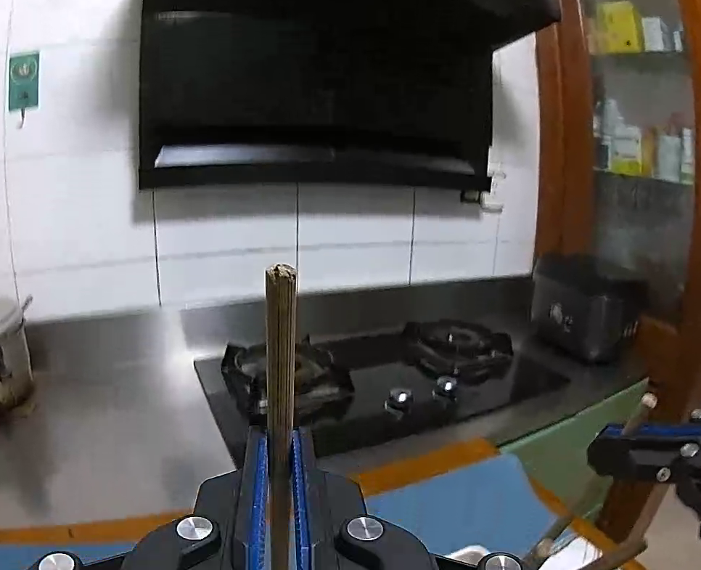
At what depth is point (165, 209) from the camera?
0.900 m

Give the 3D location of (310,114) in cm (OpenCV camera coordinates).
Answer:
(-7.7, -36.9, 91.7)

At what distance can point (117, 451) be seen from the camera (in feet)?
1.937

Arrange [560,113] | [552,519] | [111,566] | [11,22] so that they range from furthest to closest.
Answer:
[560,113], [11,22], [552,519], [111,566]

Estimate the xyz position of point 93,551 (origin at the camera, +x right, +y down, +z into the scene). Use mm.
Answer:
(-263, 280, 353)

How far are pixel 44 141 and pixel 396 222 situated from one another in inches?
34.38

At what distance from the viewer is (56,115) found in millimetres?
741

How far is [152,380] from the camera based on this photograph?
2.741ft

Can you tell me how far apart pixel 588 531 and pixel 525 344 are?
714 millimetres

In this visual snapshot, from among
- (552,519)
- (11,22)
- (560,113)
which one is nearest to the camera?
(552,519)

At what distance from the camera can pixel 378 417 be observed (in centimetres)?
76.6

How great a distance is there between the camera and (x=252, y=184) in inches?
36.63

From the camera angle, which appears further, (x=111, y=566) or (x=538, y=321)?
(x=538, y=321)

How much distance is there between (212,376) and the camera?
87.4 cm

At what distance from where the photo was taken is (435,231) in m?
1.240

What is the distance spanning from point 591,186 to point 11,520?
162.4 cm

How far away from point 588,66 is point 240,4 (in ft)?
3.510

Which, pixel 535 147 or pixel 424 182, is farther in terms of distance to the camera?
pixel 535 147

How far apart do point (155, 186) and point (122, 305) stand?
28.0 centimetres

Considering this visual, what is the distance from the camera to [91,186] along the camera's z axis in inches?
31.96

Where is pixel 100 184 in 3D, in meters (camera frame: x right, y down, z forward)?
(-0.515, -0.225, 0.820)

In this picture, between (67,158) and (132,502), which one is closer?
(132,502)

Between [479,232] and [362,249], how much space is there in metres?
0.407
